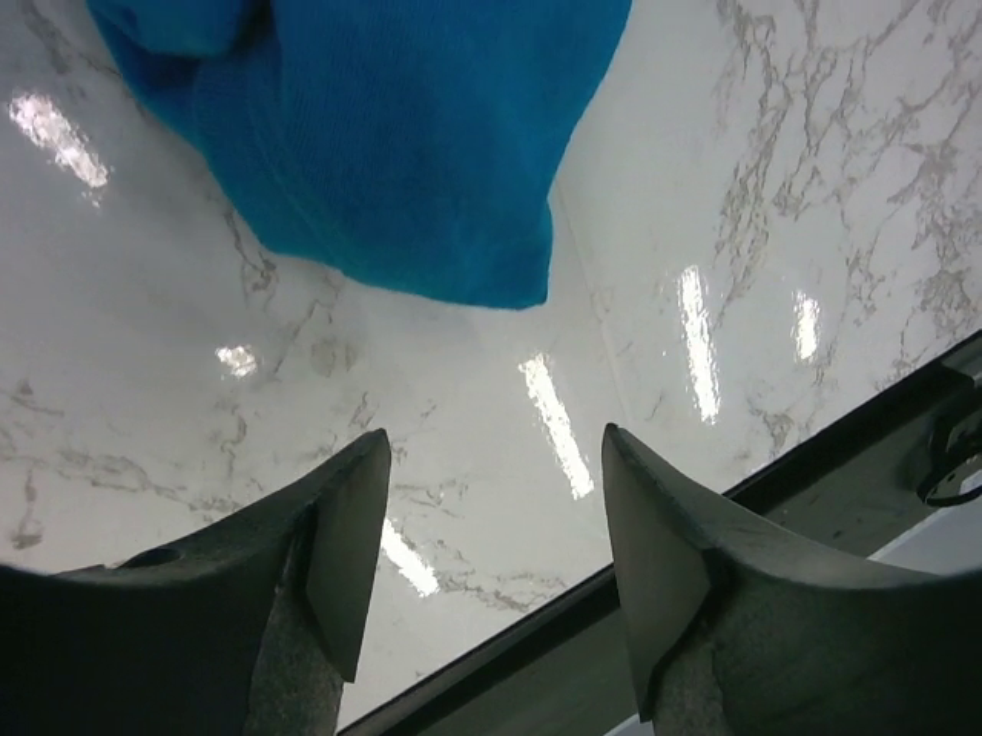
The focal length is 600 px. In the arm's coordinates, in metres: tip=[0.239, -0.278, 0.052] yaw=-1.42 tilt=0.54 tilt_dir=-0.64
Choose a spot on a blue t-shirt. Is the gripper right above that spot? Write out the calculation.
Blue t-shirt: pixel (385, 138)
Spot straight below the gripper: (437, 366)
Offset right in the image ≈ -0.022 m
Offset up in the image ≈ 0.074 m
Image right, in the arm's axes = (cos(yaw), sin(yaw)) = (cos(-1.42), sin(-1.42)) = (0.150, -0.989)
Image up, in the arm's axes = (-sin(yaw), cos(yaw)) = (0.989, 0.150)
Move = offset right * image right + offset up * image up = -0.022 * (0.150, -0.989) + 0.074 * (0.989, 0.150) = (0.070, 0.033) m
New position = tip + move = (0.239, -0.278) + (0.070, 0.033) = (0.309, -0.245) m
Length of the move = sqrt(0.070^2 + 0.033^2) = 0.077 m
Lined up (within 0.02 m)? 0.077 >= 0.02, so no
